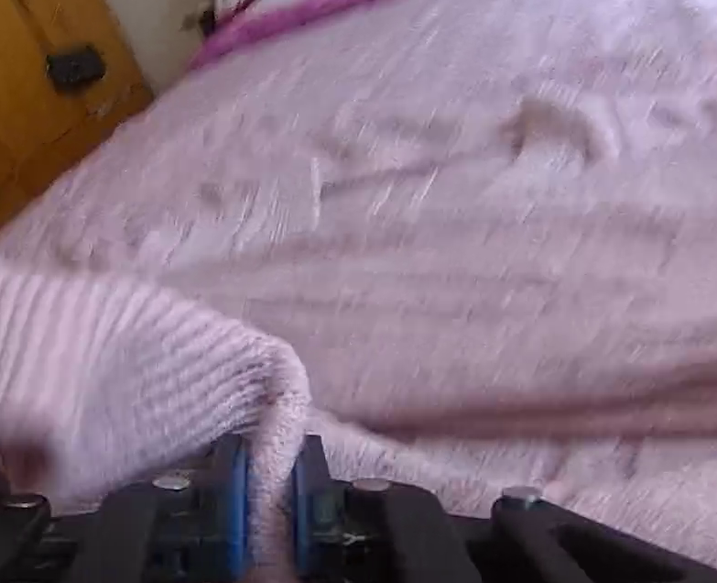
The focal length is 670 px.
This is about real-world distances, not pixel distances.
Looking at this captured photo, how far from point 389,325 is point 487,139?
17.5 cm

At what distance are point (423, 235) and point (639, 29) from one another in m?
0.30

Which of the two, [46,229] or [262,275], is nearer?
[262,275]

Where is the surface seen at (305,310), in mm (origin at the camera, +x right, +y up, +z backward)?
(-23, -8, -293)

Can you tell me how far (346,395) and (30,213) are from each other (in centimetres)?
85.8

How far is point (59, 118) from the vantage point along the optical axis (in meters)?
2.39

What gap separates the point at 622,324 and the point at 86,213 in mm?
655

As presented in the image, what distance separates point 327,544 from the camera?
9.5 centimetres

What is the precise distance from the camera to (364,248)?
0.32 m

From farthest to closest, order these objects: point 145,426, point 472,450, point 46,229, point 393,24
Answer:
point 393,24 → point 46,229 → point 472,450 → point 145,426

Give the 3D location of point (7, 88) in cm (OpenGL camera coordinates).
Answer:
(-126.8, 75.4, -219.0)

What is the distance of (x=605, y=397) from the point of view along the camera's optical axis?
18.6 centimetres

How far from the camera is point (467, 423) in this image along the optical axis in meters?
0.21

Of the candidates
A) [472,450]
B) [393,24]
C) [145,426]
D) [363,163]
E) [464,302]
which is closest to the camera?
[145,426]

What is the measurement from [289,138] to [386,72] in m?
0.13

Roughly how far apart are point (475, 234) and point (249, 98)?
2.235 ft

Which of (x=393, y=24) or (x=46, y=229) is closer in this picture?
(x=46, y=229)

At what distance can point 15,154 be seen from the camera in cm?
221.2

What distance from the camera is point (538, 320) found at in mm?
222

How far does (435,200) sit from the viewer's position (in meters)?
0.35

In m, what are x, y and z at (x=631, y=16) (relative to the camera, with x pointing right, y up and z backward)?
(0.230, 0.223, -0.500)

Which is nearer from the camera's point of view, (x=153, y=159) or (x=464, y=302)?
(x=464, y=302)

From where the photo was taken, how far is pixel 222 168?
0.62 m
